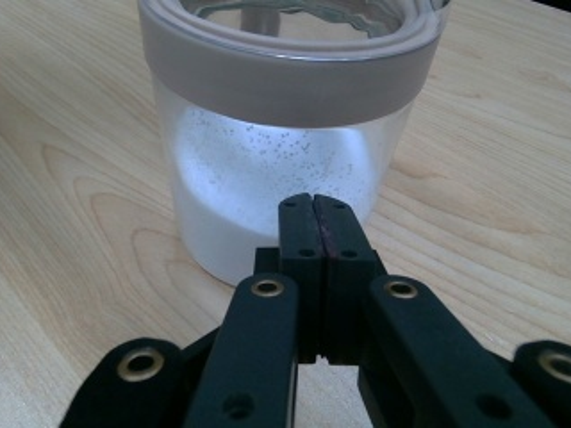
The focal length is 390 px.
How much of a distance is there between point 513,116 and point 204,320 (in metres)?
0.226

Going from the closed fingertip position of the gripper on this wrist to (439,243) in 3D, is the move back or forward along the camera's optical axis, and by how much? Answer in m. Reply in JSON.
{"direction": "forward", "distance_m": 0.056}

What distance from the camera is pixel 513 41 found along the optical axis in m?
0.323

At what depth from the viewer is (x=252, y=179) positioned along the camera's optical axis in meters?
0.104

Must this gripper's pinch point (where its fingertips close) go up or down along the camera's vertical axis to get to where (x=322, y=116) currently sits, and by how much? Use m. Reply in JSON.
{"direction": "up", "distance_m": 0.028}

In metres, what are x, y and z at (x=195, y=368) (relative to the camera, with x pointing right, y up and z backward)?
(-0.015, -0.025, -0.063)

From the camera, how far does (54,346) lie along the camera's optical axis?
12.4 centimetres

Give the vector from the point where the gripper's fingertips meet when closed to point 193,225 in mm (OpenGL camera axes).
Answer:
(-38, 3, -16)

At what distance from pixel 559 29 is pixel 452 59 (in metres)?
0.147

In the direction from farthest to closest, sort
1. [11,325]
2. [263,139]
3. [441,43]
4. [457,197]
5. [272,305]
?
[441,43] → [457,197] → [11,325] → [263,139] → [272,305]

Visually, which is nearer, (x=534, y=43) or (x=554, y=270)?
(x=554, y=270)

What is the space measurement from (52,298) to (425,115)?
21.5 centimetres

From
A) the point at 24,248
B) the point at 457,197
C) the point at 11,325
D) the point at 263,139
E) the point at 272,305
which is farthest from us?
the point at 457,197

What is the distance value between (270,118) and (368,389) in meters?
0.059

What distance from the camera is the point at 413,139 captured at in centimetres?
21.7

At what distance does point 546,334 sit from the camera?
144mm

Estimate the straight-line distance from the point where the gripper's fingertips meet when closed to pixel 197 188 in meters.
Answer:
0.037

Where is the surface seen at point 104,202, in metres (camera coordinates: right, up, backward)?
(-0.078, 0.005, -0.166)

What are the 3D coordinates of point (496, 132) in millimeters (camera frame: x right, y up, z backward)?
(125, 48, -231)

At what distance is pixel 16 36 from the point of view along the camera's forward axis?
0.843ft

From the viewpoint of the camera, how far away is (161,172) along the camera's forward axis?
0.182m

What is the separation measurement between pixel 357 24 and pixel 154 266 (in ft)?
0.369

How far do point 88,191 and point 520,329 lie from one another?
184 millimetres

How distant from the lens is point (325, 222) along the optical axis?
0.300ft

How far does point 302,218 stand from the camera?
3.69 inches

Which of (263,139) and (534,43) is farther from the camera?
(534,43)

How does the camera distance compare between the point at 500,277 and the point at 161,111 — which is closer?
the point at 161,111
